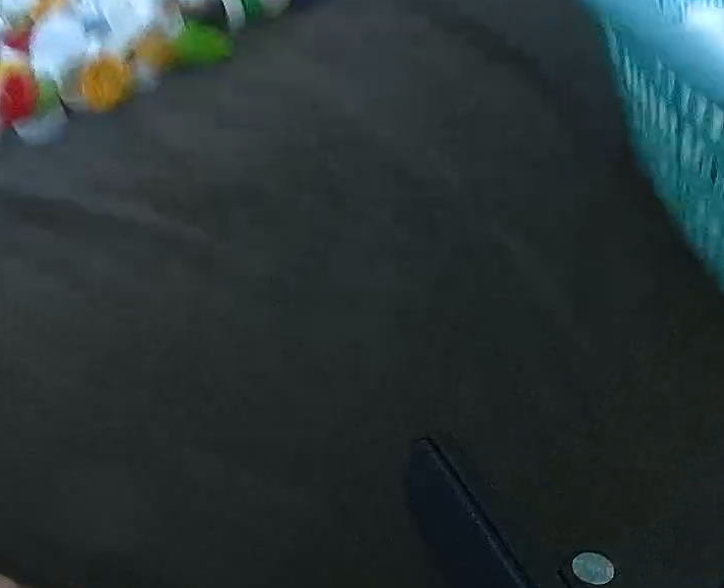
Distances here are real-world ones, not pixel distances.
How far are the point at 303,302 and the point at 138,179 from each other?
4.07 inches

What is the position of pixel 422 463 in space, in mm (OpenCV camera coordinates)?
(12, 30, 110)

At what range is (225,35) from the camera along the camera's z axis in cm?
33.1

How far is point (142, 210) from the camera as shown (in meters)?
0.243

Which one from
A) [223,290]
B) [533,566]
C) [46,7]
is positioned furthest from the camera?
[46,7]

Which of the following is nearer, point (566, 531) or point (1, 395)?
point (566, 531)

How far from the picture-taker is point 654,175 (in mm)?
212

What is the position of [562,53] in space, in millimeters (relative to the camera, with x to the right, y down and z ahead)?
(106, -114, 285)

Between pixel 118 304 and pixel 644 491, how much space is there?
189 mm

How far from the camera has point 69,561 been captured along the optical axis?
170mm

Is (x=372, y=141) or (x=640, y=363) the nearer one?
(x=640, y=363)

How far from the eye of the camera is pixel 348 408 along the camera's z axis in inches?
7.45

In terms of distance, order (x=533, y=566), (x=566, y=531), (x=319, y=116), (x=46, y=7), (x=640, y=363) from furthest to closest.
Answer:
(x=46, y=7)
(x=319, y=116)
(x=640, y=363)
(x=566, y=531)
(x=533, y=566)

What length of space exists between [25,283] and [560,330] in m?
0.202

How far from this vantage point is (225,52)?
0.316m

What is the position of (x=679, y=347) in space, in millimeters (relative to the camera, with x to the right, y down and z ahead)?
(107, 18, 187)

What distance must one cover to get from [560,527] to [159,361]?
13.9 cm

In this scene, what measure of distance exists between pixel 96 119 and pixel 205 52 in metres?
0.069

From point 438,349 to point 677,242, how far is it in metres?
0.102

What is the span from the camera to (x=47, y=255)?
0.233m

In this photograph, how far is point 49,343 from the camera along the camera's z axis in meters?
0.209

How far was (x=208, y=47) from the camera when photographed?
0.309 m

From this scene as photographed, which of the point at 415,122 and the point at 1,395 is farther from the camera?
the point at 415,122
